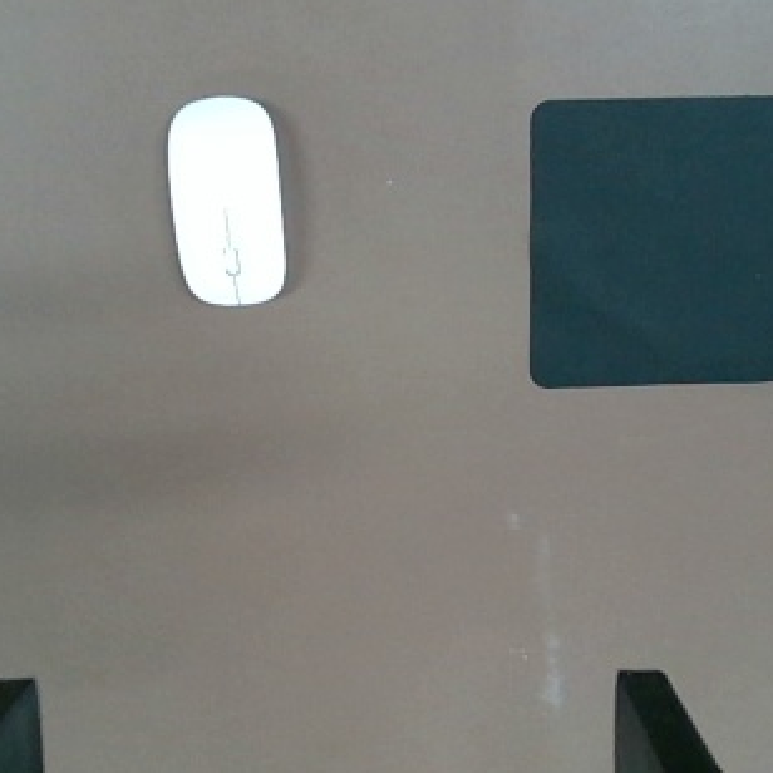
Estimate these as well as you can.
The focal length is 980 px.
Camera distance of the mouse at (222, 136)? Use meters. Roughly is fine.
0.52 m
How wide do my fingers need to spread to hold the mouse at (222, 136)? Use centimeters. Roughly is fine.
6 cm
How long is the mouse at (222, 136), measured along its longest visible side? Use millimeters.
113 mm
